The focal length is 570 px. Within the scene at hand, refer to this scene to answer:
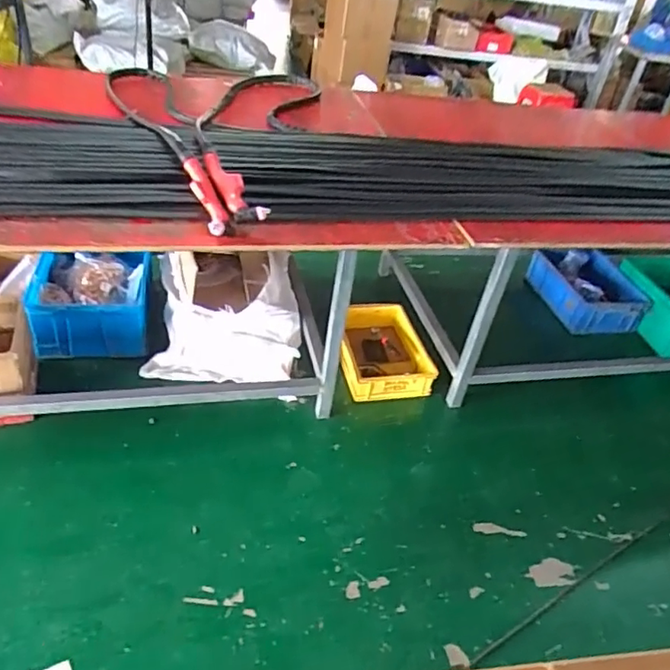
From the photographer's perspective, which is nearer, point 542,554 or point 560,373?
point 542,554

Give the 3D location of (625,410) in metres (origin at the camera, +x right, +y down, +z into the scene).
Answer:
(1.057, 0.276, 2.075)

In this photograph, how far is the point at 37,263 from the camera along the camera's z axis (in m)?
2.006

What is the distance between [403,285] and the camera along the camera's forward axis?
8.534 ft

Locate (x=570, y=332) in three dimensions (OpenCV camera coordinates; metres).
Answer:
(0.994, -0.011, 2.404)

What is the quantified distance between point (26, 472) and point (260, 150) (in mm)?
1112

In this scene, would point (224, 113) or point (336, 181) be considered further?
point (224, 113)

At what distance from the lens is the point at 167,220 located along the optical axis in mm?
1288

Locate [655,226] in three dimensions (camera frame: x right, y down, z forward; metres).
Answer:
(0.838, -0.284, 1.492)

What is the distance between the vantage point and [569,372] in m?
2.066

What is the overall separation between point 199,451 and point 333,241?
835mm

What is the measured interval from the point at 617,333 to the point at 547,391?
2.002ft

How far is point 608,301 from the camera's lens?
2359 mm

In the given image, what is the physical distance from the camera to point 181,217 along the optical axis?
129.9 centimetres

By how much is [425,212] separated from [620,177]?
27.69 inches

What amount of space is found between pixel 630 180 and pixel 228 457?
147.3cm

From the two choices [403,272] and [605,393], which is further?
[403,272]

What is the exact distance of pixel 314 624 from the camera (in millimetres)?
1380

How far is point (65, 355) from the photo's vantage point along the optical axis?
1.940 meters

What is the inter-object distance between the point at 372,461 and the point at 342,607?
47.8cm

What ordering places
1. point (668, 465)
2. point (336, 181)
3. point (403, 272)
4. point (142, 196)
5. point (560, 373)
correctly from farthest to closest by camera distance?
1. point (403, 272)
2. point (560, 373)
3. point (668, 465)
4. point (336, 181)
5. point (142, 196)

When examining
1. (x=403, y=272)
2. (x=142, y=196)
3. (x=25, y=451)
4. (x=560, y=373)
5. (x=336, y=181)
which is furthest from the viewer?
(x=403, y=272)

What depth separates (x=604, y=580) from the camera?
1.524m
